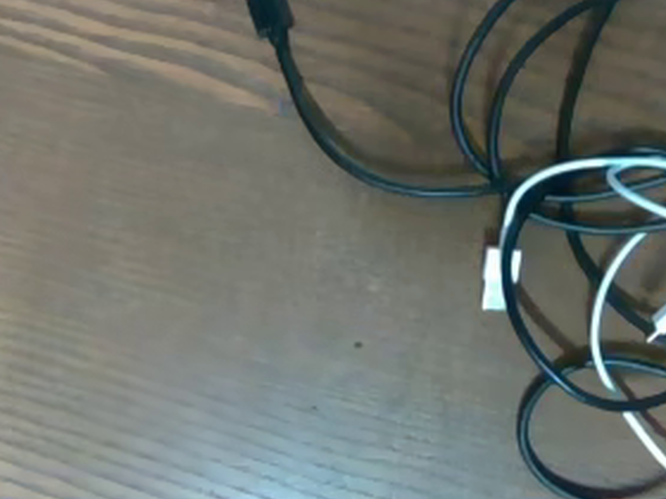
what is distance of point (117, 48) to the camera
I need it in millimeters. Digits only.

345

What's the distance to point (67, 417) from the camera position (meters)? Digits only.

0.327

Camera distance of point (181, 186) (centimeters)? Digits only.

33.5

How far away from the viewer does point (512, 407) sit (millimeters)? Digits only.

310

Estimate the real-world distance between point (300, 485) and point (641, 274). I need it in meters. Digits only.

0.165

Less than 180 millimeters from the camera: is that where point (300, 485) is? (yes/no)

No

